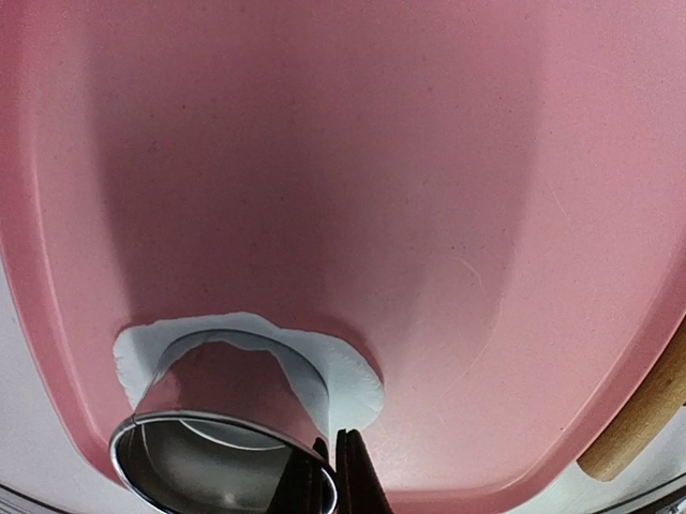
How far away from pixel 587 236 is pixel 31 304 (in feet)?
0.584

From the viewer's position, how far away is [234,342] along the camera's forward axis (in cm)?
9.4

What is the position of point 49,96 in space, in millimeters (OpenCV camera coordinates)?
(-73, -41, 68)

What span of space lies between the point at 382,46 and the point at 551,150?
0.160 feet

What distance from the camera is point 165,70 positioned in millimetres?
69

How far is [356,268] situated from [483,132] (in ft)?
0.149

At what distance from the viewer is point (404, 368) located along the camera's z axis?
0.357ft

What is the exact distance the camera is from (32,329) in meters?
0.100

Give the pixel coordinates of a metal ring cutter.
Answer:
[215,451]

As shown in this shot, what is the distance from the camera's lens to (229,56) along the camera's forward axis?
0.225 ft

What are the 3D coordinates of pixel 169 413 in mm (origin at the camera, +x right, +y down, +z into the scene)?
(-35, 33, 69)

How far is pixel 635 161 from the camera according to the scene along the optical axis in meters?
0.080

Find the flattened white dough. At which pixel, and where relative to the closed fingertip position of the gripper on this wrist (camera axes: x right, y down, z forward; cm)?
(348, 375), offset (0.2, -1.6, 1.3)

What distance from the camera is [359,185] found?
83 mm

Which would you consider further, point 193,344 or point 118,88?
point 193,344

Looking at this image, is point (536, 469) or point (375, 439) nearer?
point (375, 439)

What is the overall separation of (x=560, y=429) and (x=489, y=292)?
0.097 meters

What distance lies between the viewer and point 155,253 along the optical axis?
3.50 inches

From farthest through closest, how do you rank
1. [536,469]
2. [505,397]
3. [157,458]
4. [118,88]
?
[536,469] → [505,397] → [157,458] → [118,88]
